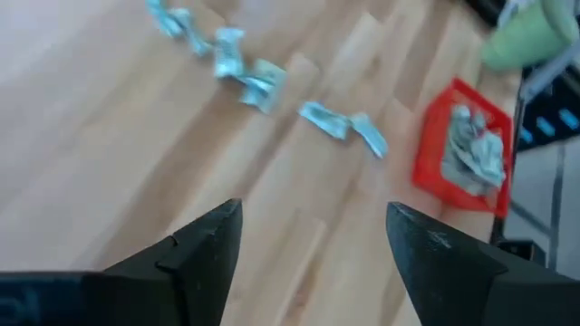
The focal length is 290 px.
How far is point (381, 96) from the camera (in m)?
0.40
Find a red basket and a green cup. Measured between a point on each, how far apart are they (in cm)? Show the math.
Red basket: at (458, 94), depth ≈ 38.9 cm
Green cup: at (538, 33), depth ≈ 42.9 cm
Difference across the image ≈ 17.5 cm
Depth difference = 42.9 − 38.9 = 4.0 cm
Distance = √(difference across the image² + depth difference²) = √(17.5² + 4.0²) = 18.0 cm
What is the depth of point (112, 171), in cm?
25.2
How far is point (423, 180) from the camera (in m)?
0.35
